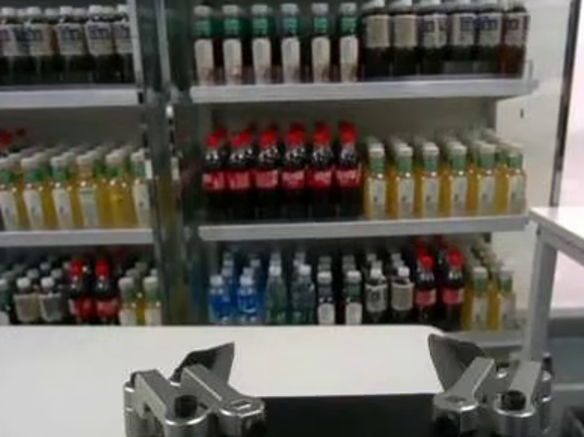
From where the picture was taken, the surface at x=124, y=100 is about one hundred twenty-eight centimetres away.
The distance separating the surface at x=273, y=223 and the surface at x=124, y=100 is roughly forty-eight centimetres.
The real-world distance between the surface at x=494, y=56 and the surface at x=132, y=86 is approximately ninety-two centimetres.
The distance from the camera to the surface at x=132, y=86 is one hundred thirty centimetres.
The distance between the camera and the surface at x=341, y=47 comes out to one hundred twenty-seven centimetres.
The depth of the surface at x=52, y=163 is one hundred thirty-four centimetres.
